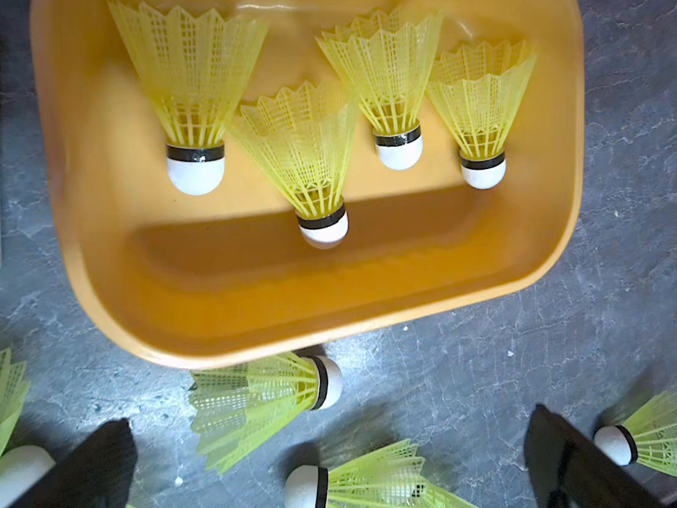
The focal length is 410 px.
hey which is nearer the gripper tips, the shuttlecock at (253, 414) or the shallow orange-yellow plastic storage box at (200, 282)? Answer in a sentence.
I'd say the shuttlecock.
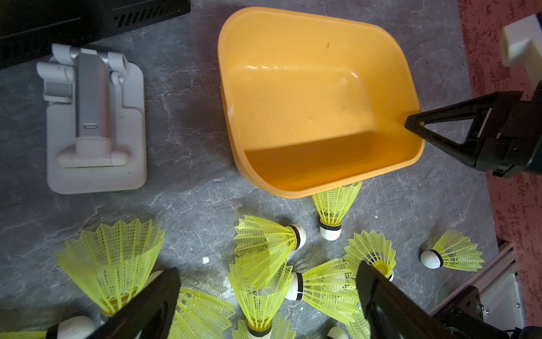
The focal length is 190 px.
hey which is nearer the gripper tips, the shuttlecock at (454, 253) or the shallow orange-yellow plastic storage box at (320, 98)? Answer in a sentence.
I'd say the shallow orange-yellow plastic storage box.
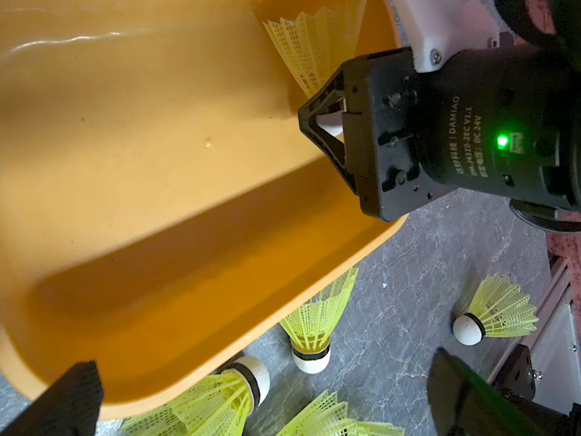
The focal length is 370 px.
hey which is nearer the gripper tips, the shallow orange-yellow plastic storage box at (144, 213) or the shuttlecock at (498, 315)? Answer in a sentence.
I'd say the shallow orange-yellow plastic storage box.
